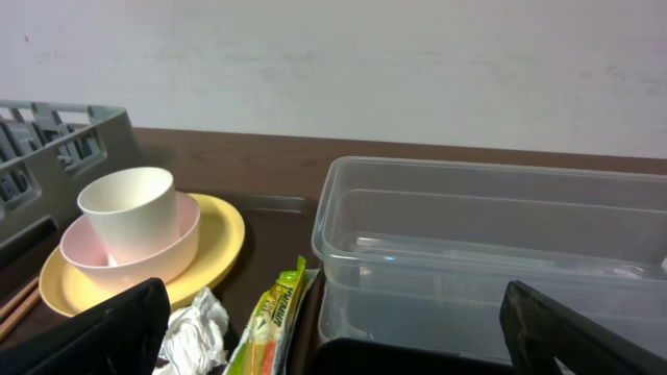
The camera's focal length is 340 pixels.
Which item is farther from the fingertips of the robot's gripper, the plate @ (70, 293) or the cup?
plate

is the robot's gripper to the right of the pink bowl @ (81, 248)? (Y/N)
Y

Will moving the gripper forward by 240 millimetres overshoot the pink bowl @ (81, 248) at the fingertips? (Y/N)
Y

